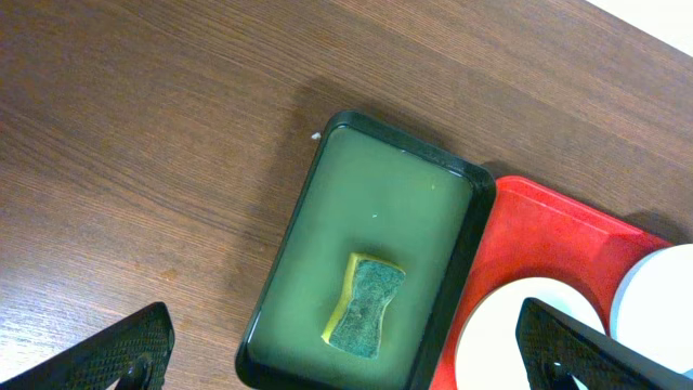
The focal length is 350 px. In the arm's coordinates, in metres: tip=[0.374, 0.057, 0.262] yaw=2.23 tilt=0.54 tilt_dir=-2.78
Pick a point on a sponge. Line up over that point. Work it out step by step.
Sponge: at (374, 277)
Where the gripper would land: (299, 244)
Gap right in the image ≈ 0.072 m
Gap up in the image ≈ -0.032 m
Image right, in the arm's axes = (cos(yaw), sin(yaw)) = (cos(2.23), sin(2.23)) = (-0.612, 0.790)
Image up, in the arm's axes = (-sin(yaw), cos(yaw)) = (-0.790, -0.612)
Move = gap right · image right + gap up · image up = 0.072 · (-0.612, 0.790) + (-0.032) · (-0.790, -0.612) = (-0.019, 0.076) m
Target = tip + move = (0.374, 0.057) + (-0.019, 0.076) = (0.355, 0.133) m
Distance to move = √((-0.019)² + 0.076²) = 0.078 m
Lined up before moving (within 0.02 m)? 0.078 ≥ 0.02, so no
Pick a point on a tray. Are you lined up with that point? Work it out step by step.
Tray: at (552, 238)
Where the gripper would land: (299, 244)
Gap right in the image ≈ 0.297 m
Gap up in the image ≈ 0.006 m
Image right, in the arm's axes = (cos(yaw), sin(yaw)) = (cos(2.23), sin(2.23)) = (-0.612, 0.790)
Image up, in the arm's axes = (-sin(yaw), cos(yaw)) = (-0.790, -0.612)
Move = gap right · image right + gap up · image up = 0.297 · (-0.612, 0.790) + 0.006 · (-0.790, -0.612) = (-0.187, 0.231) m
Target = tip + move = (0.374, 0.057) + (-0.187, 0.231) = (0.187, 0.288) m
Distance to move = √((-0.187)² + 0.231²) = 0.297 m
Lined up (within 0.02 m)? 0.297 ≥ 0.02, so no
